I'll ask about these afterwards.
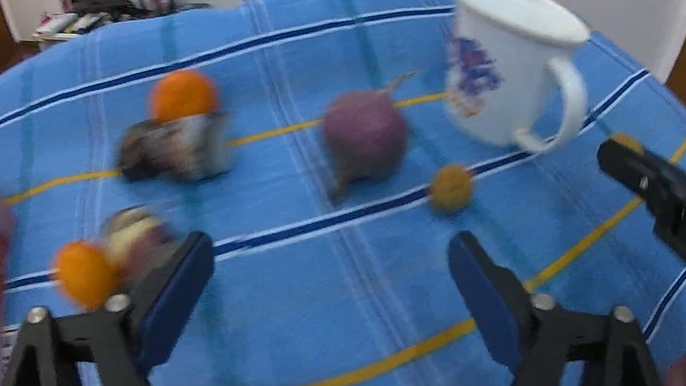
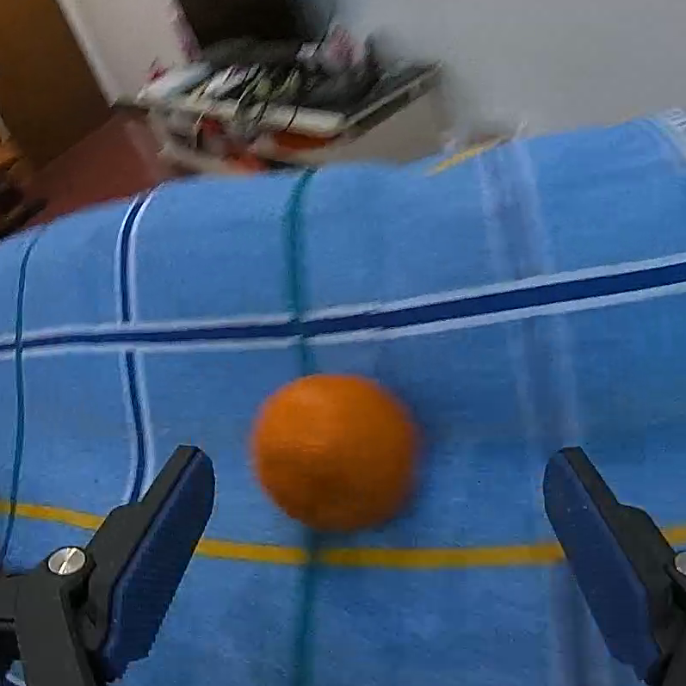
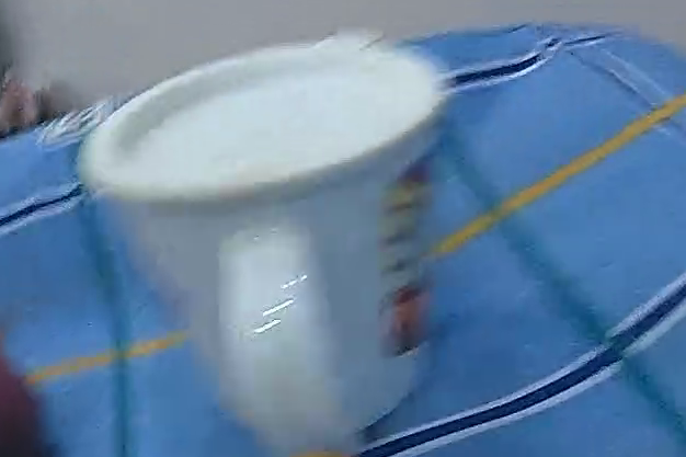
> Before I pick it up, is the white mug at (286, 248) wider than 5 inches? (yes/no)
no
